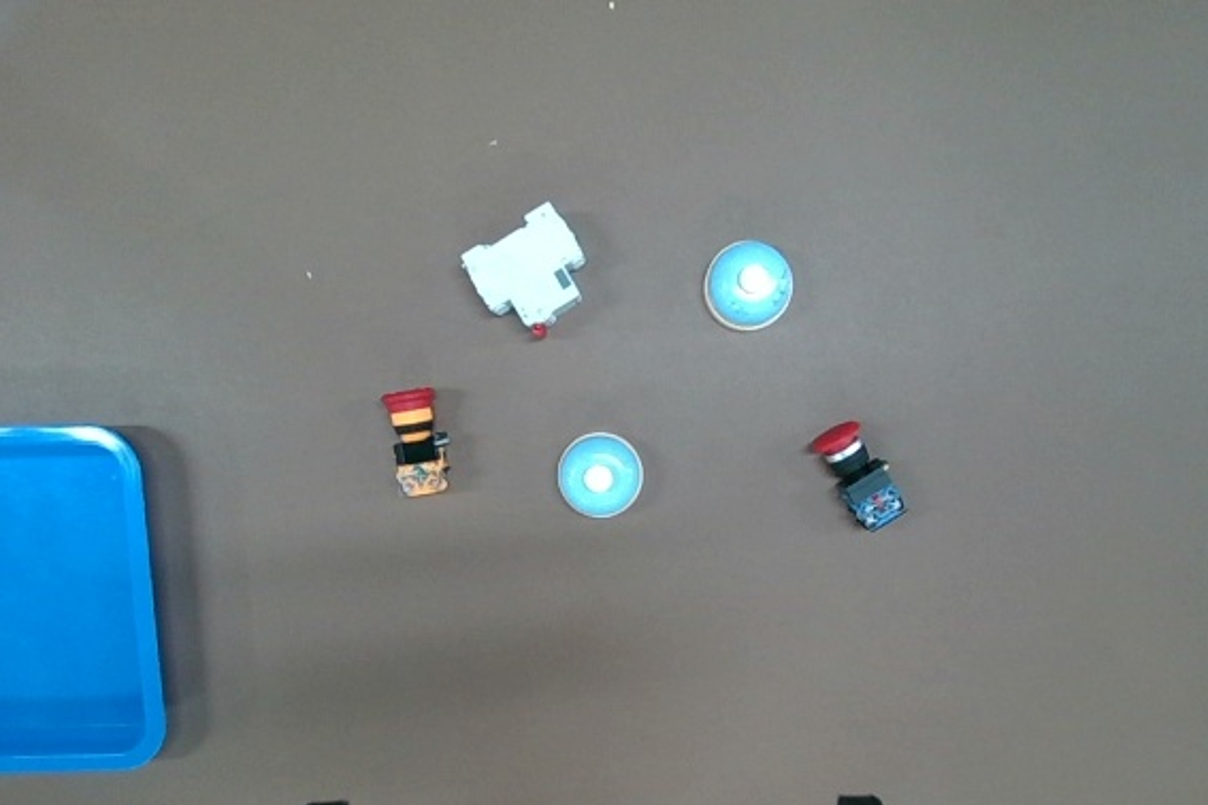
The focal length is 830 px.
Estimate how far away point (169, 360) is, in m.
0.618
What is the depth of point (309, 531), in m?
0.635
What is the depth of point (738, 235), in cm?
60.9
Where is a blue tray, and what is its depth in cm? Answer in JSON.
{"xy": [62, 693], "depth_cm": 64.7}
